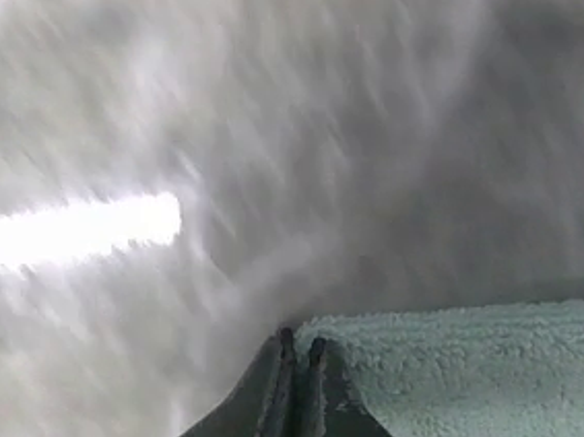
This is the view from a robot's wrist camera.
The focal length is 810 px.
Let me know whether the spot at pixel (108, 155) is farther from the camera than 56 mm. Return a boolean.
=> True
Give me the range from the camera to the spot at pixel (318, 291). In mm, please.
=> 147 mm
Roughly how far is the spot at pixel (531, 246) from the spot at pixel (434, 310) in the actual scene? In mm, please.
=> 21 mm
is the spot at pixel (15, 19) closer than 69 mm to the camera
Return a boolean.
=> False
How far into the scene is the spot at pixel (434, 310), counting from the camera? In mm, please.
=> 148 mm
Work out how far the spot at pixel (531, 246) is from the camera's viewpoint. In mm, please.
=> 142 mm
Is the spot at pixel (333, 15) more than 300 mm from where the picture was taken? Return a boolean.
=> False
